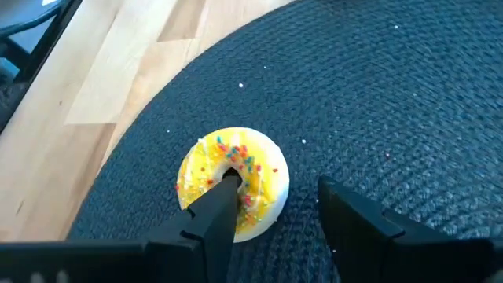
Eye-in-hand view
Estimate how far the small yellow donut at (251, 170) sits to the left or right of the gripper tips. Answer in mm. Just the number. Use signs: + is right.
-12
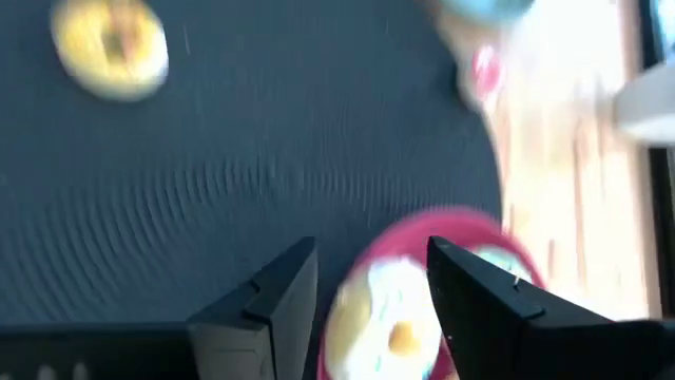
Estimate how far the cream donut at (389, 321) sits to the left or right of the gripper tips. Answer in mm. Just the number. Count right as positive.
12
